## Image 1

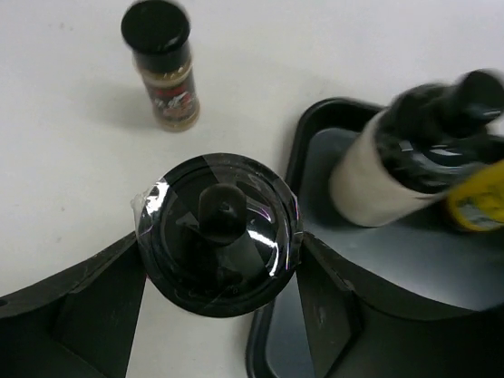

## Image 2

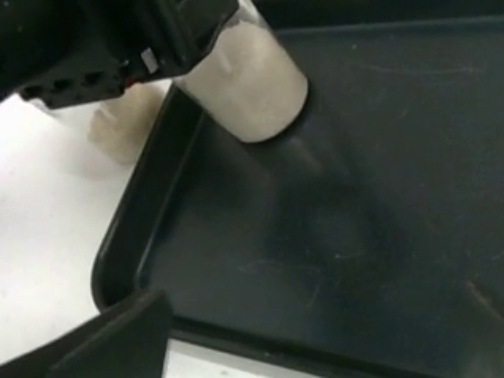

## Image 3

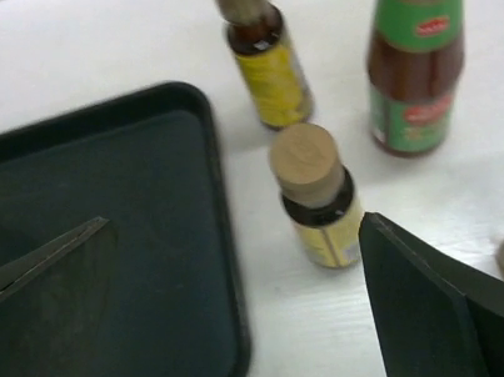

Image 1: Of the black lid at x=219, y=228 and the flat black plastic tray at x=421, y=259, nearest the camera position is the black lid.
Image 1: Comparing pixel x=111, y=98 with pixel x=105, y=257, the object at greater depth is pixel x=111, y=98.
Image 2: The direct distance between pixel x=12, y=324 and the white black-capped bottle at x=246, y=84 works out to 23.8 centimetres.
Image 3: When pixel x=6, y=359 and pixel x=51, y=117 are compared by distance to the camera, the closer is pixel x=6, y=359.
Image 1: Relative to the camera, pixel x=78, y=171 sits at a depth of 28.6 centimetres.
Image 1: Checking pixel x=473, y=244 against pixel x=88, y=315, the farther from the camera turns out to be pixel x=473, y=244.
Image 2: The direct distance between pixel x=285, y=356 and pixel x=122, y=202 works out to 16.4 centimetres.
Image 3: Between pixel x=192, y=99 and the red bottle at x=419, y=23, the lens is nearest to the red bottle at x=419, y=23.
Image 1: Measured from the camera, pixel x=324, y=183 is 29.9 centimetres away.
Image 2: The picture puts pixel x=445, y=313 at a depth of 28.9 centimetres.
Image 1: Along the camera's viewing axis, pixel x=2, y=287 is 25.3 centimetres out.
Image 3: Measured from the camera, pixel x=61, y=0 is 48.3 centimetres away.
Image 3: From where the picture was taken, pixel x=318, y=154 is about 19.9 centimetres away.
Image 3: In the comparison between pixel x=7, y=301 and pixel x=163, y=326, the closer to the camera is pixel x=7, y=301.
